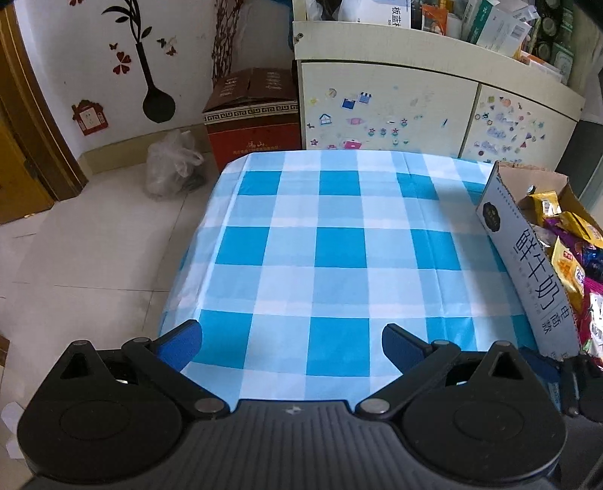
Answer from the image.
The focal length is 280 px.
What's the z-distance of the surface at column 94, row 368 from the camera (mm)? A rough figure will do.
65 mm

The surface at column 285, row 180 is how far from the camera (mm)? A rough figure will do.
368 mm

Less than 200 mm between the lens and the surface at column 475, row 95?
no

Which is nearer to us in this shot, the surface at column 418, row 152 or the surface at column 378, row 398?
the surface at column 378, row 398

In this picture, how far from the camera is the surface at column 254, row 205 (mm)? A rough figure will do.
343 mm

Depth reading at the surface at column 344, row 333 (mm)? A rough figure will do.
240 mm

